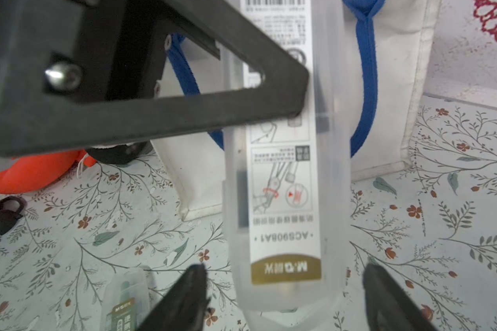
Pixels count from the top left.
lateral gap from the fingertips to the canvas bag at [395, 40] (inches; count right as positive): 4.3
the canvas bag at [395, 40] forward separation from the fingertips along the tool axis (inches): 8.6
